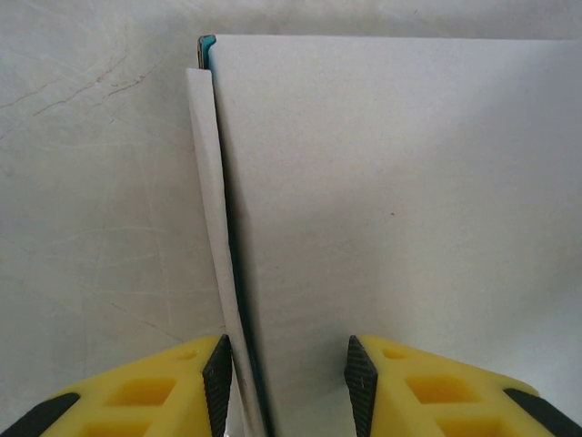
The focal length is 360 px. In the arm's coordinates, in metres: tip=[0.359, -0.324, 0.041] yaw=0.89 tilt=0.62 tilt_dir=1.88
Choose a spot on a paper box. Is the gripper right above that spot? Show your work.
Paper box: at (400, 200)
Spot straight below the gripper: (285, 352)
Error right in the image ≈ 0.037 m
Error up in the image ≈ 0.042 m
Image right, in the arm's axes = (cos(yaw), sin(yaw)) = (cos(0.89), sin(0.89)) = (0.629, 0.777)
Image up, in the arm's axes = (-sin(yaw), cos(yaw)) = (-0.777, 0.629)
Move = error right · image right + error up · image up = 0.037 · (0.629, 0.777) + 0.042 · (-0.777, 0.629) = (-0.009, 0.055) m
Goal = tip + move = (0.359, -0.324) + (-0.009, 0.055) = (0.350, -0.269) m
Distance to move = √((-0.009)² + 0.055²) = 0.056 m
Lined up (within 0.02 m)? 0.056 ≥ 0.02, so no
